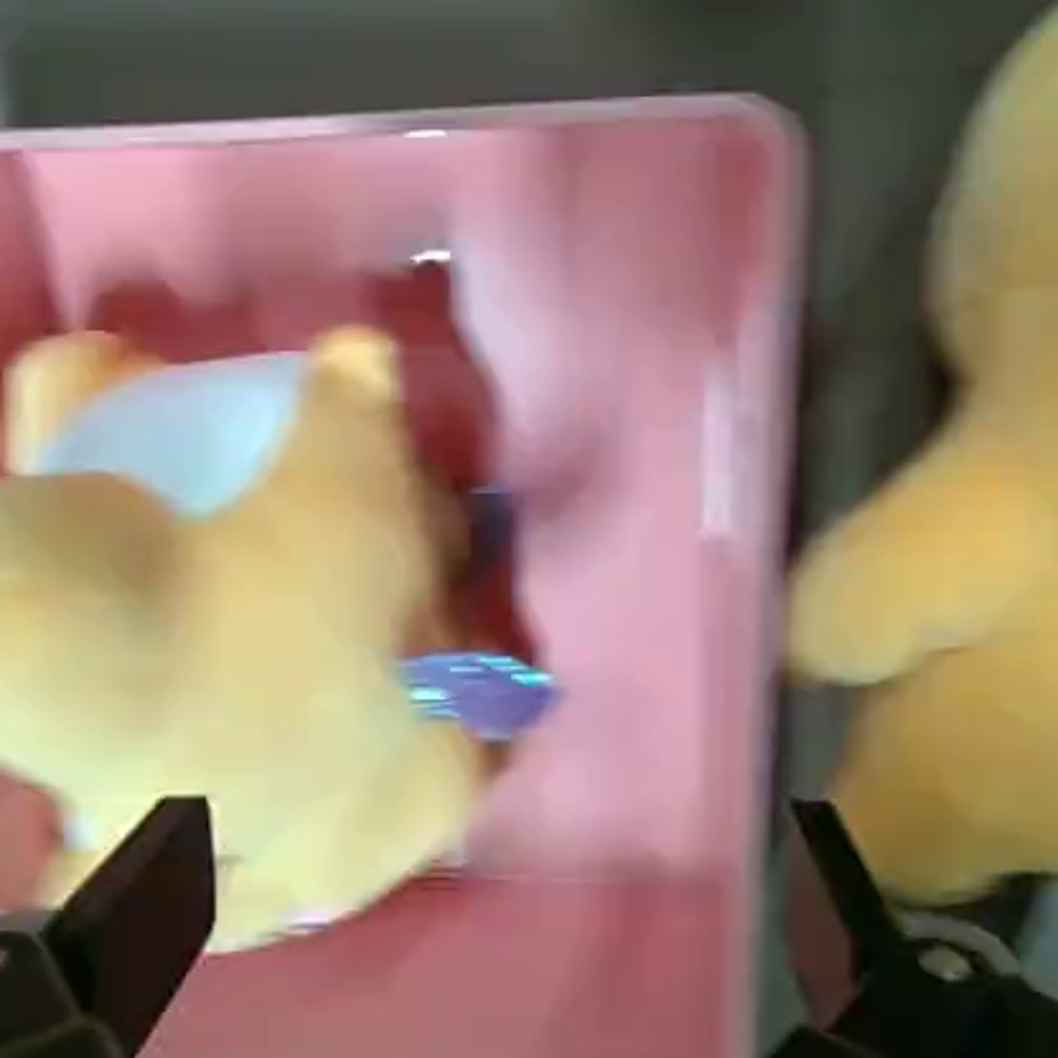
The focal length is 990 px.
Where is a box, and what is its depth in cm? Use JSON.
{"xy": [621, 235], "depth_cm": 30.5}
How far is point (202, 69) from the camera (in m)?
0.30
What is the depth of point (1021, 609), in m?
0.20
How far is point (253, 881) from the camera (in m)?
0.23
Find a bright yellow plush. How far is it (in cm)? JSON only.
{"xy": [125, 649], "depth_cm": 19.0}
